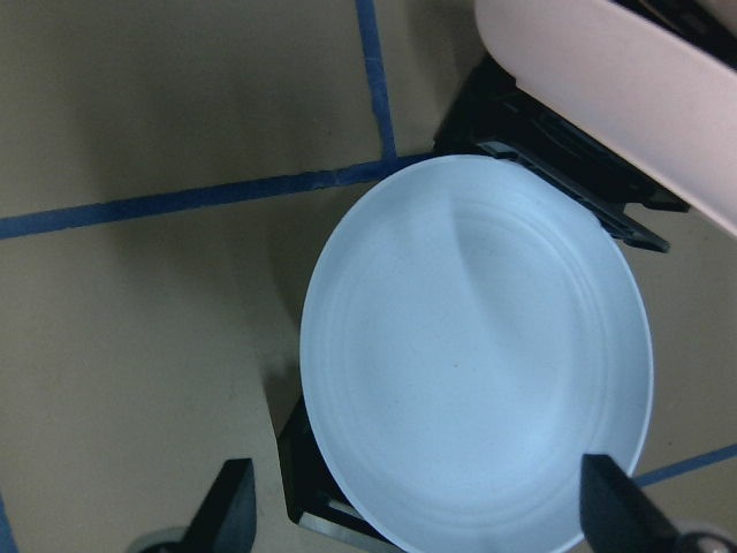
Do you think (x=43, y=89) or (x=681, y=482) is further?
(x=681, y=482)

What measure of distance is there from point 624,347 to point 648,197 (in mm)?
84

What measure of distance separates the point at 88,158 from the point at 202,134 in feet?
0.18

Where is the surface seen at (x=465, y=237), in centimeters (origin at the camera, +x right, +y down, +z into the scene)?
(4.9, -2.0, 28.4)

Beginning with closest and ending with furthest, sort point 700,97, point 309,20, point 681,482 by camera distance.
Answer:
point 700,97 < point 309,20 < point 681,482

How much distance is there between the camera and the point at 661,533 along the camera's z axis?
0.361 ft

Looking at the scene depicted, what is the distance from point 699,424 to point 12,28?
47.3 centimetres

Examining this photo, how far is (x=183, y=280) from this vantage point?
0.27 metres

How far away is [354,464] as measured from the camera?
26.2 centimetres

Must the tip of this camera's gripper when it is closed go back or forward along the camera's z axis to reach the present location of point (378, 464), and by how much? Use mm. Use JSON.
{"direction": "forward", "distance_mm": 113}

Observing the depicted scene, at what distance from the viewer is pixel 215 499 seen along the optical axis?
124 mm

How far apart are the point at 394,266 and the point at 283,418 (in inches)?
4.03

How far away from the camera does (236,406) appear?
11.19 inches

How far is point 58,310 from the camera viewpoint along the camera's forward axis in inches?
10.12

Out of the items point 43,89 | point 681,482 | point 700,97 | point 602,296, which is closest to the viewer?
point 700,97

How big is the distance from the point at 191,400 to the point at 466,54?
0.778ft

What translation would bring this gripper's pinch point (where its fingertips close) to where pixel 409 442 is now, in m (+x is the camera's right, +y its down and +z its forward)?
(0.007, 0.031, 0.124)

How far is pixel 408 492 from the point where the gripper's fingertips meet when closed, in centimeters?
12.8

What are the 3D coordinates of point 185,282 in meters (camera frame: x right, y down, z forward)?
(-0.096, 0.004, 0.272)

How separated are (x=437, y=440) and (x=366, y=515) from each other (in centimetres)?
6.1

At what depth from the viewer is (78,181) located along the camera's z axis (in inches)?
9.97

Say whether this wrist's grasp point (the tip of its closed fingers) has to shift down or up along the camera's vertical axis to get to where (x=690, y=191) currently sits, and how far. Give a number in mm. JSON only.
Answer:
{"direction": "up", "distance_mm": 87}

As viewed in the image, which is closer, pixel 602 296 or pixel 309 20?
pixel 309 20

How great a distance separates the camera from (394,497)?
270mm

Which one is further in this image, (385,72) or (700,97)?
(385,72)

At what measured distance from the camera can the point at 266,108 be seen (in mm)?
270

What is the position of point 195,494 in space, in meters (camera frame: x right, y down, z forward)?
(-0.096, 0.118, 0.287)
